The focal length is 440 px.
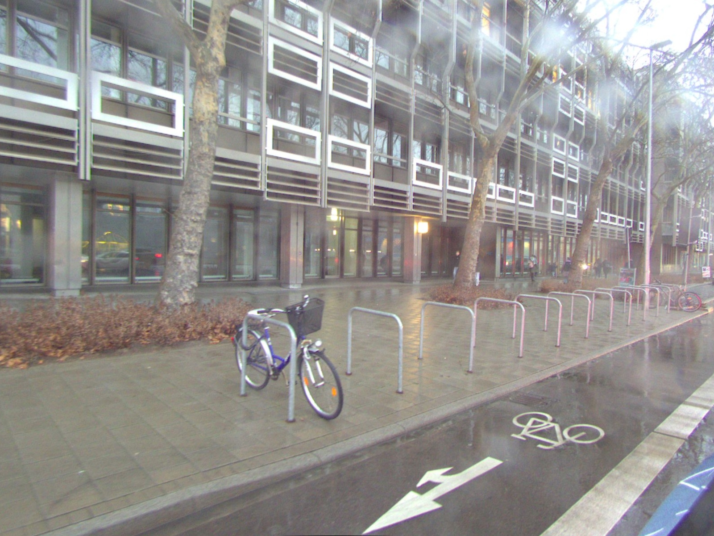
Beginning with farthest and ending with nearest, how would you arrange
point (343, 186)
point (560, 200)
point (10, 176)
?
point (560, 200), point (343, 186), point (10, 176)

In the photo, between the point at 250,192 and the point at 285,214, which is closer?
the point at 250,192

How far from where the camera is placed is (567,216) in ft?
103

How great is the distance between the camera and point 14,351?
5.47m

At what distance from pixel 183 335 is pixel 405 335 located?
3922mm

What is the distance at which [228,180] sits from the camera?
1371 centimetres

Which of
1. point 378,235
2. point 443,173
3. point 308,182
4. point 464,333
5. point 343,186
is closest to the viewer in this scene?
point 464,333

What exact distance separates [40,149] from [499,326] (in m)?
11.5

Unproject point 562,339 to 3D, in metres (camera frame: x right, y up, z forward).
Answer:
(3.73, -1.24, 8.21)

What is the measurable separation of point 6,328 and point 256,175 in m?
8.75

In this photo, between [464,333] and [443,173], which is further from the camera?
[443,173]

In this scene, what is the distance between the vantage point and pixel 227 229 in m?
17.6

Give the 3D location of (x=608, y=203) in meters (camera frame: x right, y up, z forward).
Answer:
(23.45, 5.76, 42.22)

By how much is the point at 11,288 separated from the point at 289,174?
8576mm

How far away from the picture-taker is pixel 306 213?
2015 cm

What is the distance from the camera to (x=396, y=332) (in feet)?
28.0

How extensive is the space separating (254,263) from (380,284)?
18.2 ft

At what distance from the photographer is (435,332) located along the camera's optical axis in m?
8.77

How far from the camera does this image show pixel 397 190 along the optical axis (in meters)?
19.6

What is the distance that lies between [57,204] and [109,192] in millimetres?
3523

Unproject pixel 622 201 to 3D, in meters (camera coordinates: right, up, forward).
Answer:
(26.08, 6.33, 44.64)

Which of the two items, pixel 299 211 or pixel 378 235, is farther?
pixel 378 235

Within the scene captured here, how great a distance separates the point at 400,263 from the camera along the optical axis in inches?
1080
